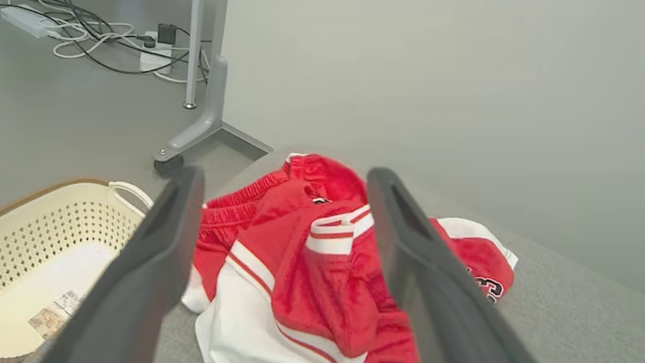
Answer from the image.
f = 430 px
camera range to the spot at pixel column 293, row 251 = 311 millimeters
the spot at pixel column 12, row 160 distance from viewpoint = 912 millimeters
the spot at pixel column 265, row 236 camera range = 335 millimeters
